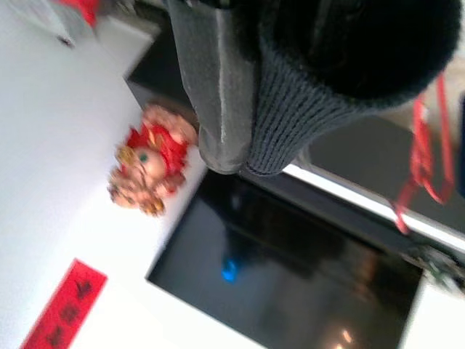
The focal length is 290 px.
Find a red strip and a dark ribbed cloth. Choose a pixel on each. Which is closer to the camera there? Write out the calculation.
Red strip: at (54, 331), depth ~ 111.6 cm
Dark ribbed cloth: at (304, 103), depth ~ 7.0 cm
Compare the depths: 7.0 < 111.6
Answer: dark ribbed cloth
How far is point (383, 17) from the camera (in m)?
0.07
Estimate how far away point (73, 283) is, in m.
1.15
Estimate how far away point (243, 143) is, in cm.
8.0
